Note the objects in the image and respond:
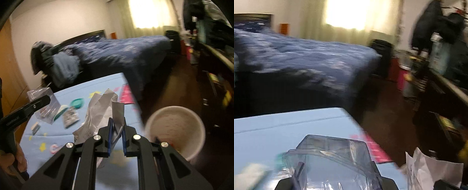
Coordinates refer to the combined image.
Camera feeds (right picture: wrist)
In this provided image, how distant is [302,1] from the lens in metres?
2.980

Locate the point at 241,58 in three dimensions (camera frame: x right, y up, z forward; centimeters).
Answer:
(-58.0, 23.4, 67.4)

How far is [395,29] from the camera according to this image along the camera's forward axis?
2846 millimetres

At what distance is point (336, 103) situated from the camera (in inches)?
25.33

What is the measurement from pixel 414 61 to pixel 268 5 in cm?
273.3

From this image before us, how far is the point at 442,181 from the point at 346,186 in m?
0.144

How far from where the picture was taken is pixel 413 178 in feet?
0.527

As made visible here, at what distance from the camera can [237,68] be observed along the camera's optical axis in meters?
0.678

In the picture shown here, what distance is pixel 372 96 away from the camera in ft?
6.656

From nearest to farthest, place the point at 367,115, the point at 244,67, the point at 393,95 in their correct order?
1. the point at 244,67
2. the point at 367,115
3. the point at 393,95

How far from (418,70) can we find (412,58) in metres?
0.253

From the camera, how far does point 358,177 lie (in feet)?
0.315

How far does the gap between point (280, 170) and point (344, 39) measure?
10.444 feet

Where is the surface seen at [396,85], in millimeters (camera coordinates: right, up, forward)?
(848, 210, 2825)

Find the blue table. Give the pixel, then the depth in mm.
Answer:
[238,134], 276 mm

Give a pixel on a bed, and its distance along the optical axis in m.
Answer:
(300,64), 0.699 m

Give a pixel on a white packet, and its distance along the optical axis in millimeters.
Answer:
[248,182], 168 millimeters

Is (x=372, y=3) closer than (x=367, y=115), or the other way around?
(x=367, y=115)

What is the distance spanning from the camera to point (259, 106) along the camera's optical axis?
0.746m

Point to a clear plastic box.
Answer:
[335, 184]

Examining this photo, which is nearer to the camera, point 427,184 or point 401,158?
point 427,184
